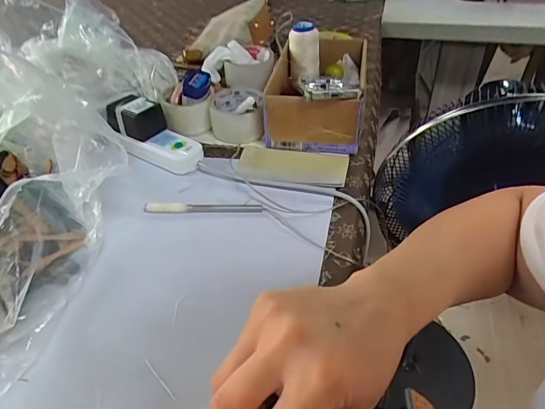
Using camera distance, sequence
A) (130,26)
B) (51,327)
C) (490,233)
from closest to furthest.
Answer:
(490,233)
(51,327)
(130,26)

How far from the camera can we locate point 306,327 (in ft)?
0.680

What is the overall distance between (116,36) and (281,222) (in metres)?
0.432

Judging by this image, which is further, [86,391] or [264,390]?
[86,391]

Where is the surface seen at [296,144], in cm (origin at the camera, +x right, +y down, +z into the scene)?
(3.5, -8.8, 60.0)

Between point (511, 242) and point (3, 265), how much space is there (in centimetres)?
45.9

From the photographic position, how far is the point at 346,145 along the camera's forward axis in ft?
1.896

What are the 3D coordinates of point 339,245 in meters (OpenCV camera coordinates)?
(0.076, 0.047, 0.472)

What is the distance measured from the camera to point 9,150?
1.782 ft

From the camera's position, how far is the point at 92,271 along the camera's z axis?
1.486 ft

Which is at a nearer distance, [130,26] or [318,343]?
[318,343]

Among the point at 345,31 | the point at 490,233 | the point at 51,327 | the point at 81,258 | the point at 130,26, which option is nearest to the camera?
the point at 490,233

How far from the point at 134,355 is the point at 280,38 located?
0.862 m

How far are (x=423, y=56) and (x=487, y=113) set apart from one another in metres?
1.307

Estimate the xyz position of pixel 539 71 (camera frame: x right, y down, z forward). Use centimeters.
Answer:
(95.7, -47.5, 148.3)

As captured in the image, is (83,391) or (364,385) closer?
(364,385)

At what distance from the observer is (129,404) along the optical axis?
0.355 meters

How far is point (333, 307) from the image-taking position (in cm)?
22.9

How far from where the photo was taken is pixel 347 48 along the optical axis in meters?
0.705

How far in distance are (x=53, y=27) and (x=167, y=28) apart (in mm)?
482

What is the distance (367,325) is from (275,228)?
27.8cm

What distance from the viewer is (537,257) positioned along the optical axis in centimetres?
30.6

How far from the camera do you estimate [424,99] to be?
1.574m
